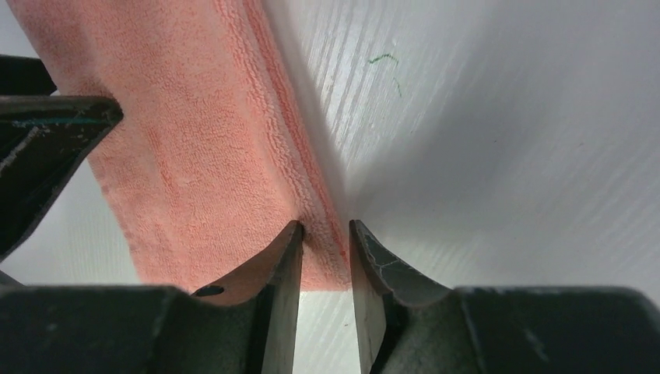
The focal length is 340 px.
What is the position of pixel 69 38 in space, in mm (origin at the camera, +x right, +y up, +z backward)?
(-121, 70, -156)

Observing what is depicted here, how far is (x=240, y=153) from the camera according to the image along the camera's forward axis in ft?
0.486

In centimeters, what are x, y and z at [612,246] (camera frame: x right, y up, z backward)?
(10.1, -2.1, -11.9)

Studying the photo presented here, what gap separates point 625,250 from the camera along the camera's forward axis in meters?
0.118

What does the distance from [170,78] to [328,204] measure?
88 mm

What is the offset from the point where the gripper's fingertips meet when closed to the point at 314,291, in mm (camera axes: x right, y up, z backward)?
(-6, -39, -32)

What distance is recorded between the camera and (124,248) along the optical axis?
9.28 inches

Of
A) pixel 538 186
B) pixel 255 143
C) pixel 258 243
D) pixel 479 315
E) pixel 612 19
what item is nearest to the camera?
pixel 479 315

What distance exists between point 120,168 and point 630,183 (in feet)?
0.725

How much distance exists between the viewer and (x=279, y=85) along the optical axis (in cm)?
13.3

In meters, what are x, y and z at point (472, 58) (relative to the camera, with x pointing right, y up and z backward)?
(0.048, 0.043, -0.112)

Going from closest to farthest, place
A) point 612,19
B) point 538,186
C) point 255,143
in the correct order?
point 612,19 → point 538,186 → point 255,143

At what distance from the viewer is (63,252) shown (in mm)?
271

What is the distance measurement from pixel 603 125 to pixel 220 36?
0.137m

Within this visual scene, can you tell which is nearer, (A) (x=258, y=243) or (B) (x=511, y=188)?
(B) (x=511, y=188)

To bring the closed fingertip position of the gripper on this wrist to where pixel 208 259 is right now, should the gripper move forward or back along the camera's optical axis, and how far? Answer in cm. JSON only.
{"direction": "forward", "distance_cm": 3.2}

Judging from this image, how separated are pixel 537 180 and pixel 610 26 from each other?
0.164 ft

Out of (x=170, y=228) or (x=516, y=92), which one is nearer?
(x=516, y=92)

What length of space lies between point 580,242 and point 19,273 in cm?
43.8

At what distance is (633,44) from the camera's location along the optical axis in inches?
3.79

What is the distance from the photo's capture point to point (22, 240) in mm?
140

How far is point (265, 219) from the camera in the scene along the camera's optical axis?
15.8 centimetres

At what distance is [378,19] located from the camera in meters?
0.118

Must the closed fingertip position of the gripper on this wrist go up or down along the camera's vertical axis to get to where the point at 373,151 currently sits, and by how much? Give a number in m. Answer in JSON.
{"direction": "up", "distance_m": 0.032}

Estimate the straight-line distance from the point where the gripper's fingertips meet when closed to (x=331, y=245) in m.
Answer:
0.009

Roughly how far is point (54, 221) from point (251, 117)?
8.79 inches
